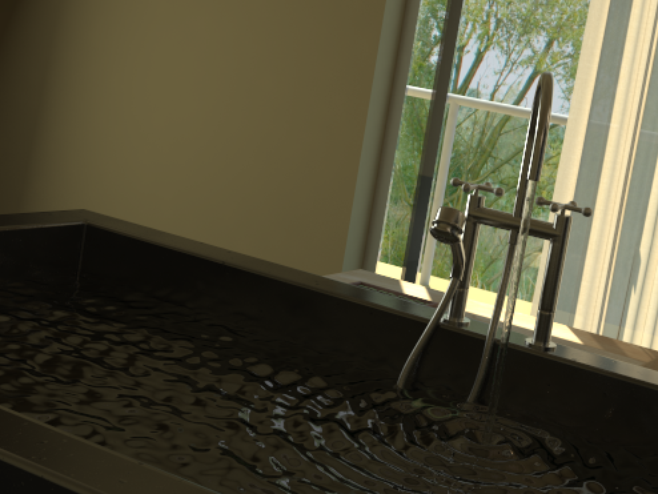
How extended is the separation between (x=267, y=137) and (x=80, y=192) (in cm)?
105

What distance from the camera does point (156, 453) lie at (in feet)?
5.21

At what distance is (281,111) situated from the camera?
4847mm

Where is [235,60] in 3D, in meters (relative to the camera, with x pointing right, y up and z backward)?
(-0.39, 0.78, -4.95)

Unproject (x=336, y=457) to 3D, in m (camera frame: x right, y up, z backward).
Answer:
(0.01, -0.29, -1.66)

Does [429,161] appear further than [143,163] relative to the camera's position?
No

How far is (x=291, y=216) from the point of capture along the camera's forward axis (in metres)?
4.86

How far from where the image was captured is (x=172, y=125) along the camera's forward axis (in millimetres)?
5153

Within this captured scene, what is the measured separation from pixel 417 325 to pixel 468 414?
20 cm

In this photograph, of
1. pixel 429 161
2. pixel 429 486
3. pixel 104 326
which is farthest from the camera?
pixel 429 161

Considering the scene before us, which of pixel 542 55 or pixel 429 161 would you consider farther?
pixel 429 161

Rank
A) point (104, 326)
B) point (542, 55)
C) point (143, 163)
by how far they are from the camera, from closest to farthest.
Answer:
point (104, 326) → point (542, 55) → point (143, 163)

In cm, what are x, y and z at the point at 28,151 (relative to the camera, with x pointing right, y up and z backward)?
(-139, 45, -561)

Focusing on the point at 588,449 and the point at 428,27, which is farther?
the point at 428,27

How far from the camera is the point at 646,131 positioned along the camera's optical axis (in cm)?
401

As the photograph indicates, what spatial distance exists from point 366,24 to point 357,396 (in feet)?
9.47

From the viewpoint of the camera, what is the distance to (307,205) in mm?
4816

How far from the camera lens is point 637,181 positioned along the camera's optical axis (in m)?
4.04

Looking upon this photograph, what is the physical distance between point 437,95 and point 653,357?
1554 millimetres

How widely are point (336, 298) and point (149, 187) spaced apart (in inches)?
126

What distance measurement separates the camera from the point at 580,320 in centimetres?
419

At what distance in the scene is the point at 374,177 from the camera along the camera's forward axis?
189 inches

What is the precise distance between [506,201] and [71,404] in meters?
3.01
